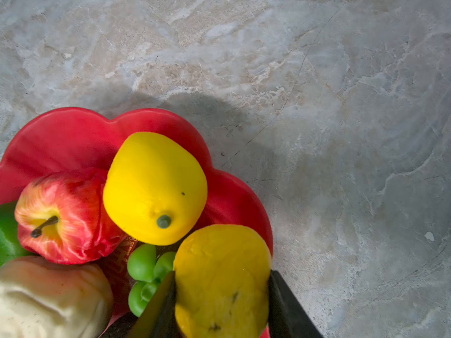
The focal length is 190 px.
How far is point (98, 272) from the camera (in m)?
0.153
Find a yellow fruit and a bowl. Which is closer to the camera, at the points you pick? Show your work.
Yellow fruit: pixel (222, 255), depth ≈ 8.5 cm
Bowl: pixel (63, 141), depth ≈ 15.8 cm
Comparison: 8.5 < 15.8
Answer: yellow fruit
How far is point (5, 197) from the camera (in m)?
0.156
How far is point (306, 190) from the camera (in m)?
0.190
